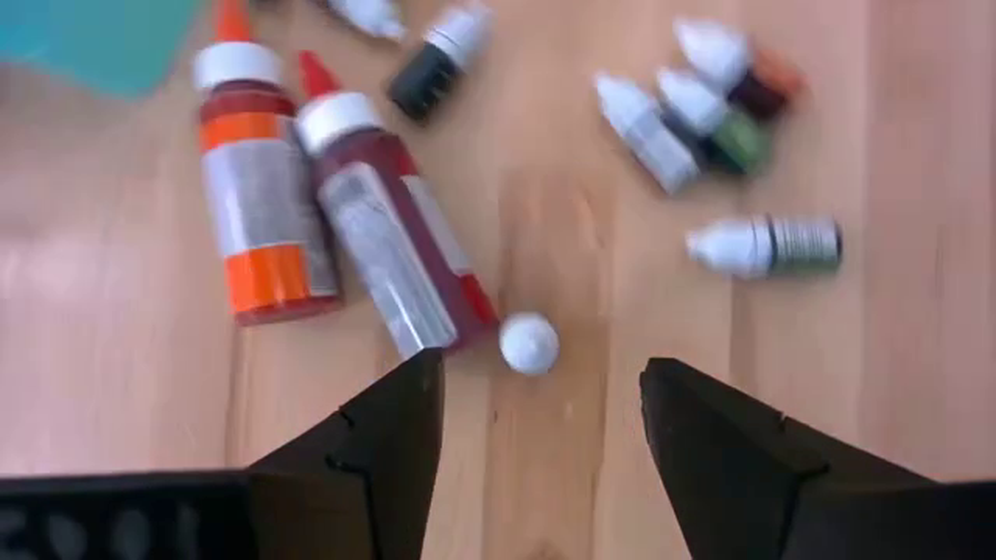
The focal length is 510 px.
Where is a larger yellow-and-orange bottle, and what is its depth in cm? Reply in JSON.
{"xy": [271, 234], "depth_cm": 16.2}
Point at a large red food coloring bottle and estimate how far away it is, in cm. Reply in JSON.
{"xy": [375, 199], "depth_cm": 15.9}
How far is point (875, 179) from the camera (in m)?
0.182
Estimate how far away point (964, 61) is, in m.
0.182
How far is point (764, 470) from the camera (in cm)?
6.6
